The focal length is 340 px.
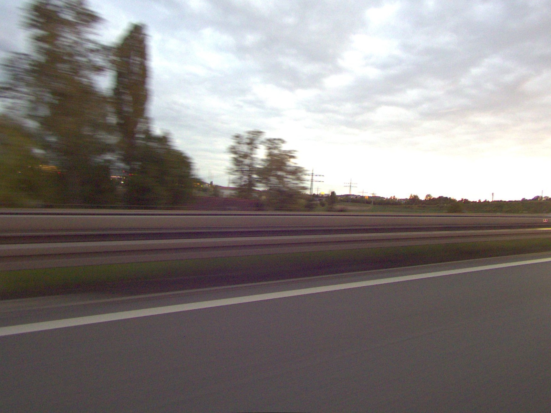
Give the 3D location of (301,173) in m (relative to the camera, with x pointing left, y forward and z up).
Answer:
(-4.13, 53.70, 4.93)

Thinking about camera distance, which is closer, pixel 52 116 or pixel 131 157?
pixel 52 116

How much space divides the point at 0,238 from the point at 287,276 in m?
5.78

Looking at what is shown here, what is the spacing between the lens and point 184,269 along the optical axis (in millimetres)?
6645

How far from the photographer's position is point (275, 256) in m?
7.93

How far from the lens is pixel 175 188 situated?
46.6 metres

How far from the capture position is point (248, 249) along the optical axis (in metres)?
6.52

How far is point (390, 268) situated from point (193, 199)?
141 feet

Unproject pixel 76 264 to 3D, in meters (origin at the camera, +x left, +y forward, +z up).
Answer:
(2.97, 5.03, -0.83)

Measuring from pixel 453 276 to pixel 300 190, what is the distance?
44.6 m

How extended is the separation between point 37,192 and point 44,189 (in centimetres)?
108

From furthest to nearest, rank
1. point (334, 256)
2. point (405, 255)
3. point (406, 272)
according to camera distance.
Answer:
point (405, 255) > point (334, 256) > point (406, 272)

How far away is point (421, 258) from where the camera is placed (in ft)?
30.2

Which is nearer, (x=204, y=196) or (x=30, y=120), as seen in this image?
(x=30, y=120)

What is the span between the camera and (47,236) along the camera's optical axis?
24.3 ft

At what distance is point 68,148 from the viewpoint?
151 feet

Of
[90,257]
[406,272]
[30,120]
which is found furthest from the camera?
[30,120]

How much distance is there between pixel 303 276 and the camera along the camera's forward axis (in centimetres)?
665

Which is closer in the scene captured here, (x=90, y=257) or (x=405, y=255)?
(x=90, y=257)

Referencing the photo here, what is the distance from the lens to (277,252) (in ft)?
22.6

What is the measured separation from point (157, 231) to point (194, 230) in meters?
0.99

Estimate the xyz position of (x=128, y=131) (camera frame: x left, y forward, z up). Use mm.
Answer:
(23683, 54799, 11661)

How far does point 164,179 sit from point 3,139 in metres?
18.1
